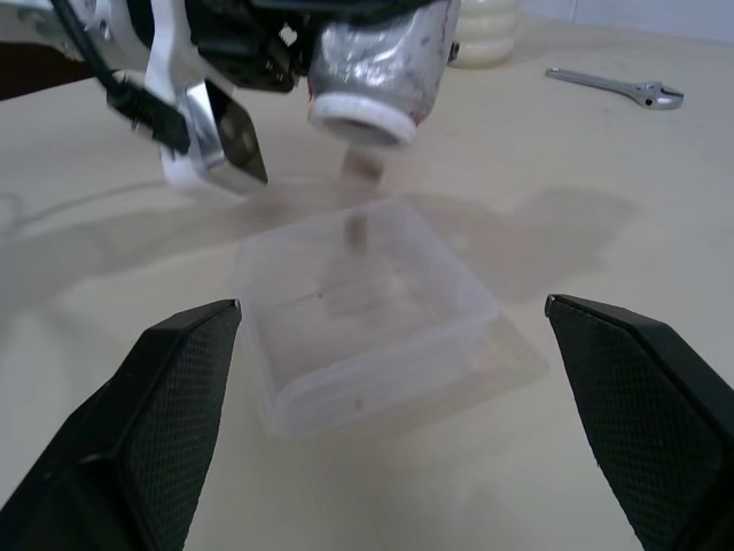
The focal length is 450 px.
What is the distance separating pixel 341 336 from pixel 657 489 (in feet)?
0.61

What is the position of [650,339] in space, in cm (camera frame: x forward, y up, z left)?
(7.1, -1.1, -4.7)

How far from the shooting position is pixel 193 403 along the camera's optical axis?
2.98 inches

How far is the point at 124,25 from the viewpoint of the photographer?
204 mm

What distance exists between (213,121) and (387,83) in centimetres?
7.2

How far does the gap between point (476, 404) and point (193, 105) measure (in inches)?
6.91

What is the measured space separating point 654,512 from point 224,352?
79mm

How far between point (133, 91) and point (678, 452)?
0.18 metres

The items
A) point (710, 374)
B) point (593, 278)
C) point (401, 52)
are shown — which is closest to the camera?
point (710, 374)

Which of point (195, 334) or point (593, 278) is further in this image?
point (593, 278)

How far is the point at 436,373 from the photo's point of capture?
0.702 feet

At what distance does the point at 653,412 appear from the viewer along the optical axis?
0.07 m

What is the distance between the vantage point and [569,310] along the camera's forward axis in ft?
0.31

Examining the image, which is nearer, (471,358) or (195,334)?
(195,334)

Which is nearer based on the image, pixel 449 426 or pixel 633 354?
pixel 633 354

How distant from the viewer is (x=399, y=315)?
0.835 feet

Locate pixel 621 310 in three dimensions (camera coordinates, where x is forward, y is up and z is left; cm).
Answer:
(8.5, -0.8, -5.0)

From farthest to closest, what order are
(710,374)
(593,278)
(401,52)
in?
(593,278), (401,52), (710,374)

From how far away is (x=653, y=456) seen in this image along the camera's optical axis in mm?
67

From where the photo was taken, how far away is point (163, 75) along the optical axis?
0.18 meters

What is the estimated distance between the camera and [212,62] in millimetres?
205

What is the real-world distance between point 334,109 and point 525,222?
0.18 metres

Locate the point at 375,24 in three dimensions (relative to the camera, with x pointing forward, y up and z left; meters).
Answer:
(0.176, 0.095, -0.007)
